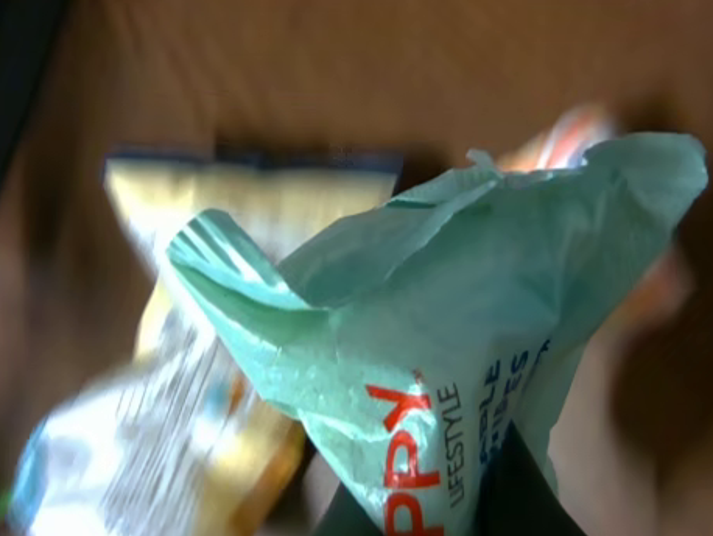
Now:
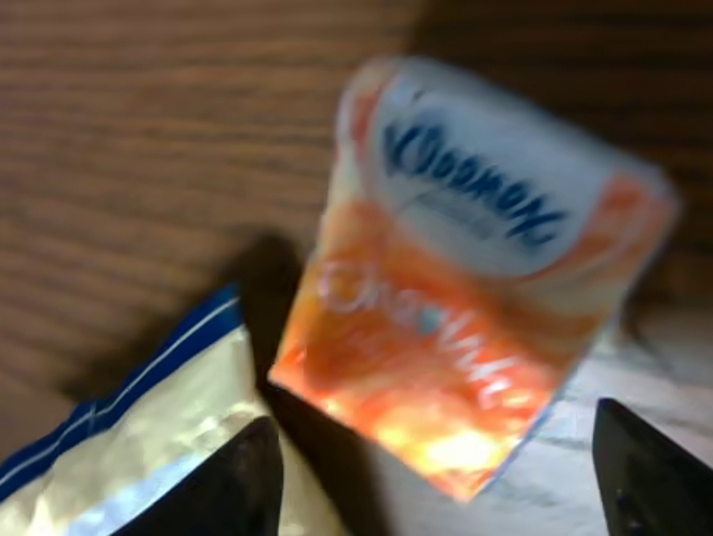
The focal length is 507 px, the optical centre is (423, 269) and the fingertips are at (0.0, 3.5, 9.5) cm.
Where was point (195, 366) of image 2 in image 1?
[353, 180]
